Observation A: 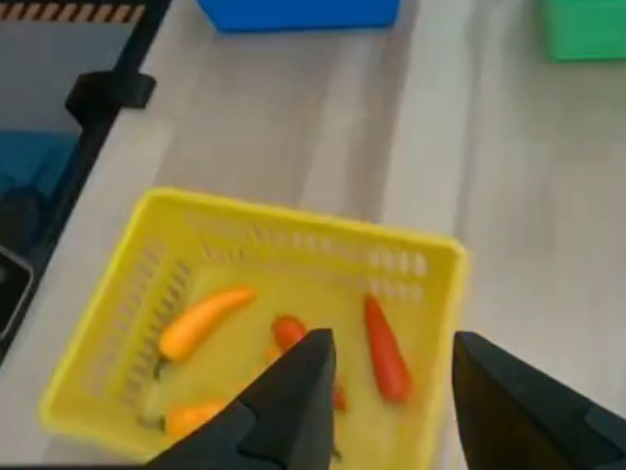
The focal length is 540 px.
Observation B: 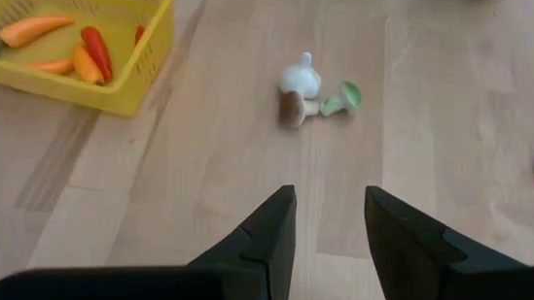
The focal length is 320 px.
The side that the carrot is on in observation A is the left.
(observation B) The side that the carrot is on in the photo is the left.
